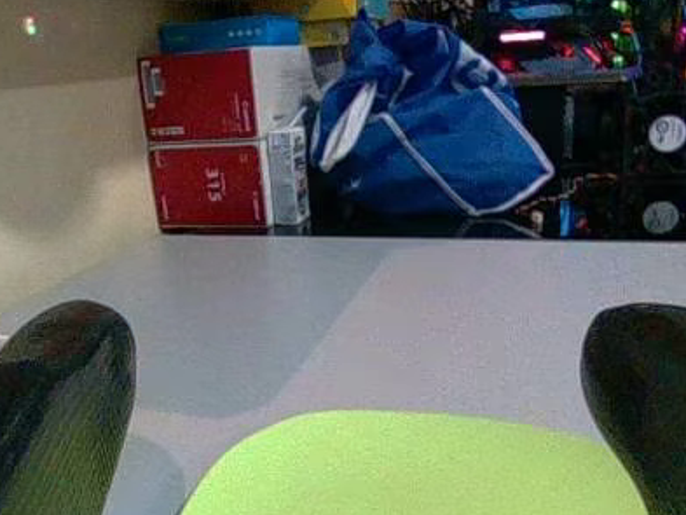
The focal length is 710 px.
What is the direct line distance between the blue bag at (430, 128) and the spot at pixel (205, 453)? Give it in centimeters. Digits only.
52.8
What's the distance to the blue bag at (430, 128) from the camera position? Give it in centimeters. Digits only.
79.0
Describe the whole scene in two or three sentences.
A pale, mostly bare flat surface stretches out in front of two dark gripper fingers, with a bright yellow-green rounded shape between them at the bottom. At the back are stacked red and white boxes, a crumpled blue bag with pale trim, and dark electronic equipment with glowing lights.
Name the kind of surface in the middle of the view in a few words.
A smooth, pale grey flat surface
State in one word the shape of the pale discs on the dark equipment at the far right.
Round
